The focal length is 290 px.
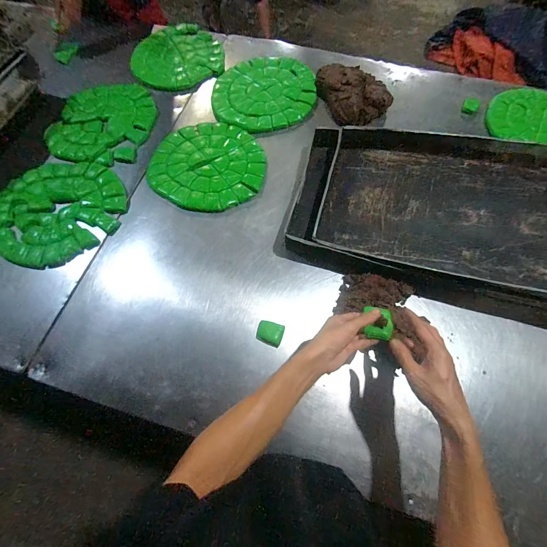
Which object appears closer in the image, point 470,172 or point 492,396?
point 492,396

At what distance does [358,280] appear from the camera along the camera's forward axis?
24.84 inches

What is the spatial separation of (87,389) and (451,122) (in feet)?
3.87

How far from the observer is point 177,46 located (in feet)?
3.31

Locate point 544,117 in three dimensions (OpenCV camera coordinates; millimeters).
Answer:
(793, -455, 834)

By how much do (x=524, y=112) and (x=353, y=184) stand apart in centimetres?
59.5

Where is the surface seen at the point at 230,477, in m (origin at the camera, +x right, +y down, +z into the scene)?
(-0.056, 0.264, 0.370)

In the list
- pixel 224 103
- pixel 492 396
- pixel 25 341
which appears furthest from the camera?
pixel 224 103

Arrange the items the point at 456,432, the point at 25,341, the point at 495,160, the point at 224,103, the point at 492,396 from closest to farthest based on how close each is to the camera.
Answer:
the point at 456,432 < the point at 492,396 < the point at 25,341 < the point at 495,160 < the point at 224,103

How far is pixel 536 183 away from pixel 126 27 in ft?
5.12

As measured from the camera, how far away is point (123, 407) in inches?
21.85

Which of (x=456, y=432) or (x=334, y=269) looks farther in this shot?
(x=334, y=269)

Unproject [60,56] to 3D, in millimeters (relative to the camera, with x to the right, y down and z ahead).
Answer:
(-751, -766, 1004)

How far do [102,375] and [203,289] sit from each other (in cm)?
26.5

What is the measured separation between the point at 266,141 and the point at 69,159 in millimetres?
577

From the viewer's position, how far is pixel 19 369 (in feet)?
1.96

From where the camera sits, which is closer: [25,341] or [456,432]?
[456,432]

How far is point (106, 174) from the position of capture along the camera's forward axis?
799 mm

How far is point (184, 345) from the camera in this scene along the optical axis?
0.61 meters

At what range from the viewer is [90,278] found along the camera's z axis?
68.7cm

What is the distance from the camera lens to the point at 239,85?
93.8cm

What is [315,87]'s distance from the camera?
0.89 meters

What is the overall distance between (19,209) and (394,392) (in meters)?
0.99
